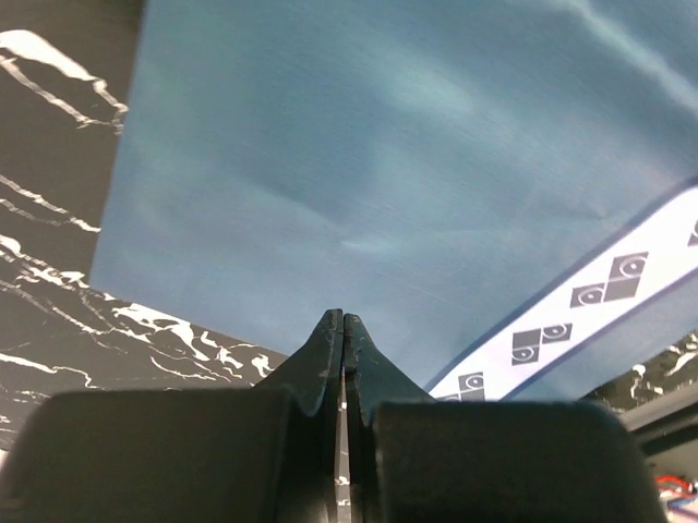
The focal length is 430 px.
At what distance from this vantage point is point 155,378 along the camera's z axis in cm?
26.5

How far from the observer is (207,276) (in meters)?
0.20

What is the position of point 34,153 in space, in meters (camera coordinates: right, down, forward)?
(-0.120, -0.043, 0.160)

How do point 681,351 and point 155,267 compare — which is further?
point 681,351

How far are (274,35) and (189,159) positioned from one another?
0.06 meters

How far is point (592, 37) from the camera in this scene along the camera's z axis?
13.0 cm

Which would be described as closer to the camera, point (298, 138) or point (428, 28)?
point (428, 28)

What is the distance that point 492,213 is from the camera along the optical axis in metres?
0.17

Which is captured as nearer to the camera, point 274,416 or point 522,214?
point 274,416

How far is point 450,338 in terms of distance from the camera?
23.2 cm

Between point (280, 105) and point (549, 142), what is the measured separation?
0.10 m

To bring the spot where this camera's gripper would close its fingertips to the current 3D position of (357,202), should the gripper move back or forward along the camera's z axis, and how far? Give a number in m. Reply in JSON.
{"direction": "forward", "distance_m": 0.023}

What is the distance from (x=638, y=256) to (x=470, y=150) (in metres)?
0.10

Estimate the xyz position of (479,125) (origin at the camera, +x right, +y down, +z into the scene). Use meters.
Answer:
(0.046, -0.049, 0.150)

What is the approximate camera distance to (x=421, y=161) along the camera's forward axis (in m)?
0.16

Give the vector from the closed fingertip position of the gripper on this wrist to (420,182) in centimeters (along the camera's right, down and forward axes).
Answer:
(2.9, -5.2, 1.7)

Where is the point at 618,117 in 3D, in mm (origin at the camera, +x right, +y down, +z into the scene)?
(94, -52, 147)

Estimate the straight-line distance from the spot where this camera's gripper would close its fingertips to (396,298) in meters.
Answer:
0.07

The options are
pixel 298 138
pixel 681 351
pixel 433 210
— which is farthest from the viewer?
pixel 681 351

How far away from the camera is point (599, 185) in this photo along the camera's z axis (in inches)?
6.53

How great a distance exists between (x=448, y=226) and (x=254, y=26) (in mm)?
104

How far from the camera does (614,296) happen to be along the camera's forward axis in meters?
0.21

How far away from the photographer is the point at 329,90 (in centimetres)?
14.2

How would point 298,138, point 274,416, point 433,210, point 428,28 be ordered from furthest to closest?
point 433,210, point 298,138, point 428,28, point 274,416

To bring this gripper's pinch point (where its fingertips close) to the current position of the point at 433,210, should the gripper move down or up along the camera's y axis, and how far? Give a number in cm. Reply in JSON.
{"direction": "up", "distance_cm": 4.2}

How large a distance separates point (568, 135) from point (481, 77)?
0.04 metres

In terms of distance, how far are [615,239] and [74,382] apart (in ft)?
1.04
